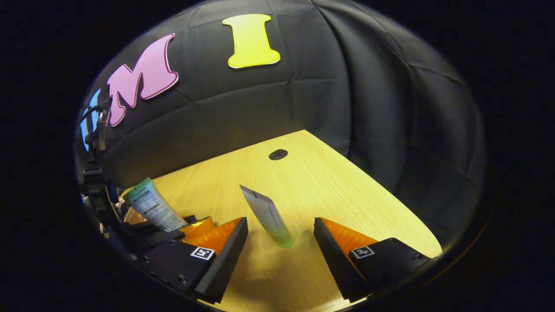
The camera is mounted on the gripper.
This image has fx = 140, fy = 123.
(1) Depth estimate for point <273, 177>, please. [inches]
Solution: 12.1 inches
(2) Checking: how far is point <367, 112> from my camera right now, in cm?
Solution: 44.9 centimeters
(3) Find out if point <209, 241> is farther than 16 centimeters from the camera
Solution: no
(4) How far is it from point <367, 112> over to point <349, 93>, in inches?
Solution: 4.7 inches
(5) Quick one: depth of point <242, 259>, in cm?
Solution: 13.8 centimeters
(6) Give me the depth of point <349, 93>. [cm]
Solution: 46.9 centimeters
